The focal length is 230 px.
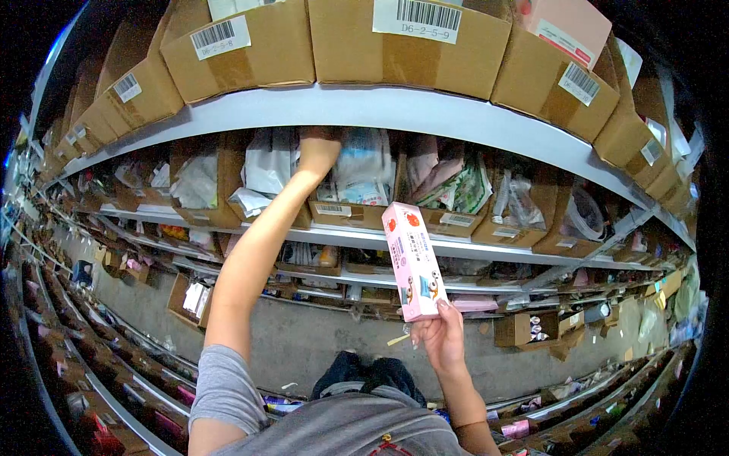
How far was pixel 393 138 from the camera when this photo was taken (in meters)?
0.336

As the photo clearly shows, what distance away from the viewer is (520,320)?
1.095 metres

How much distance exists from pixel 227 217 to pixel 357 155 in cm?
26.5

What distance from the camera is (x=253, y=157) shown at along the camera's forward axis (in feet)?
1.216

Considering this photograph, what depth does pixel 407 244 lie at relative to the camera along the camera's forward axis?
0.299 metres

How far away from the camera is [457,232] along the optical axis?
418 mm

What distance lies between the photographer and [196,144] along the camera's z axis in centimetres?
38.4

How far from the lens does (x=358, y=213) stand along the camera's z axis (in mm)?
387

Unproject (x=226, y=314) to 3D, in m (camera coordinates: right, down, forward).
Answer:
(-0.157, 0.092, 0.234)

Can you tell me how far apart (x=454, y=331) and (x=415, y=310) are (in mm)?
55

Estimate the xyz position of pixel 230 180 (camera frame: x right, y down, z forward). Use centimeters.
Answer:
(-23.5, -10.4, 37.1)

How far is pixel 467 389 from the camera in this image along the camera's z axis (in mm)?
260

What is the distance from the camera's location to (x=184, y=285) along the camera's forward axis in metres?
1.268

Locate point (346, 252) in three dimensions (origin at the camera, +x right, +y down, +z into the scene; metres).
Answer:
(-0.036, 0.044, 0.662)
